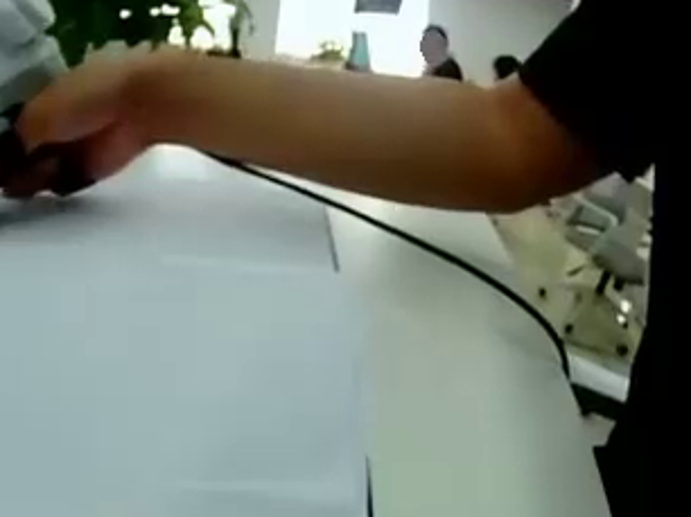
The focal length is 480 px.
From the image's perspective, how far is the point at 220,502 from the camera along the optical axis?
0.123 meters

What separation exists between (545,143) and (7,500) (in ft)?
1.150

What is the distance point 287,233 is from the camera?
0.329 metres

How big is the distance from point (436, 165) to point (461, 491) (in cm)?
21.0

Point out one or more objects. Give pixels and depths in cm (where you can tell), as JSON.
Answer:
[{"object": "bound document", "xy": [84, 380], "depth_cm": 15.3}, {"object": "black cable", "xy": [468, 267]}]

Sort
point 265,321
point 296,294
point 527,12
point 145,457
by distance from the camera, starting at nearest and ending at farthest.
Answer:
point 145,457 → point 265,321 → point 296,294 → point 527,12

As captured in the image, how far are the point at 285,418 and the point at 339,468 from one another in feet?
0.093

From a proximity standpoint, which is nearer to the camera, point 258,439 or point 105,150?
point 258,439

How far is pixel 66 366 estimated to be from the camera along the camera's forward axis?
15.7 centimetres

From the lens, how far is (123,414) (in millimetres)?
144

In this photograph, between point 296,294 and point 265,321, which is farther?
point 296,294

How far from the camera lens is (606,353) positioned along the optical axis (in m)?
2.017

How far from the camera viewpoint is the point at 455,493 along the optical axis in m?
0.151

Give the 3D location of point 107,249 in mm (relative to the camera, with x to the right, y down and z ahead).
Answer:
(-136, -8, 254)

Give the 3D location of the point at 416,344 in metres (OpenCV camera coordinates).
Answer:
(0.036, 0.041, 0.234)

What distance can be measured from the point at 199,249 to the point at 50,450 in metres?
0.169

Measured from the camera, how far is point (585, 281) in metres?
2.382

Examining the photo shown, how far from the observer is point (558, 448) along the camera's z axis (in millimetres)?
187
